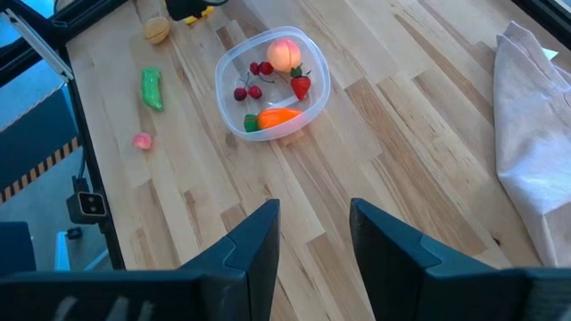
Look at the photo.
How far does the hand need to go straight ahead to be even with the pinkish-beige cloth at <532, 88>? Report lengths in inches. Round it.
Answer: Approx. 11 in
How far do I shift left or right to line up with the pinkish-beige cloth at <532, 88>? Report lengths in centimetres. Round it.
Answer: Right: 31 cm
